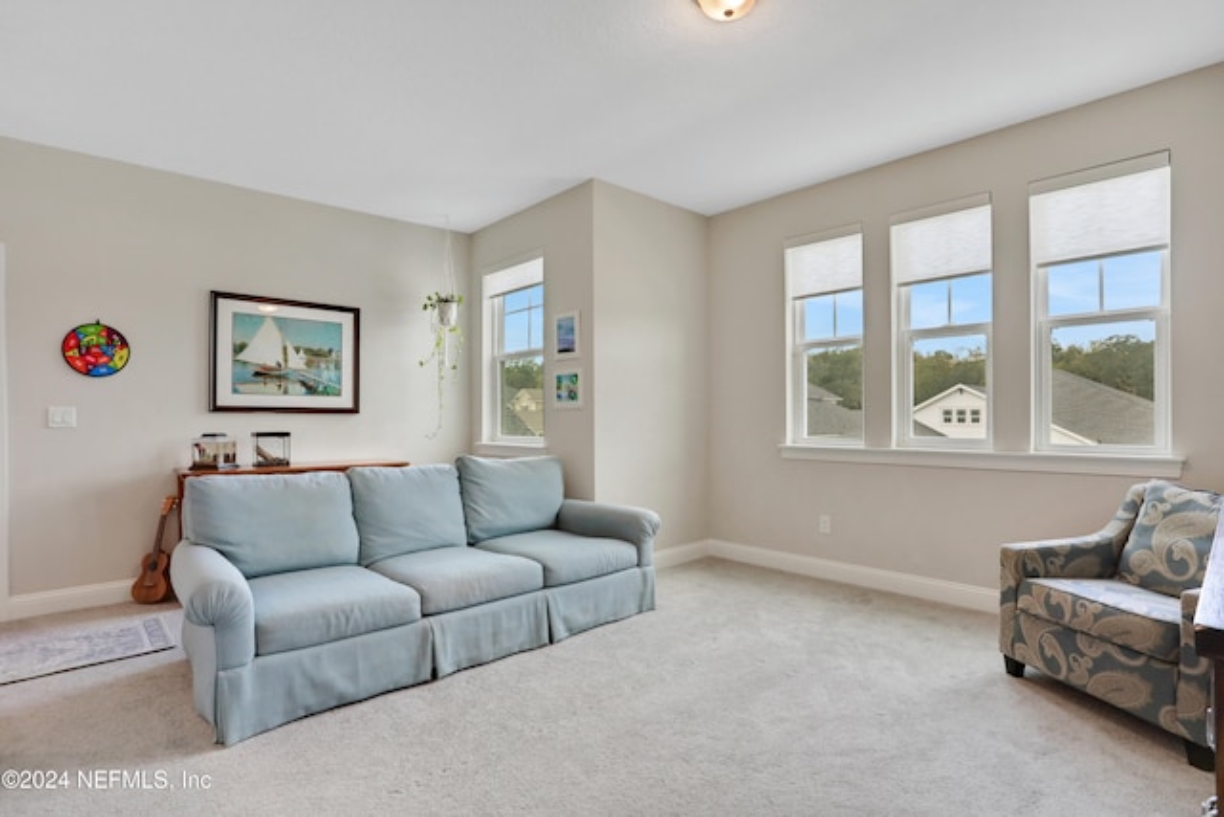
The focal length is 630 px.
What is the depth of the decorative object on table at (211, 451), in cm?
404.3
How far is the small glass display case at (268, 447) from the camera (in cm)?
428.5
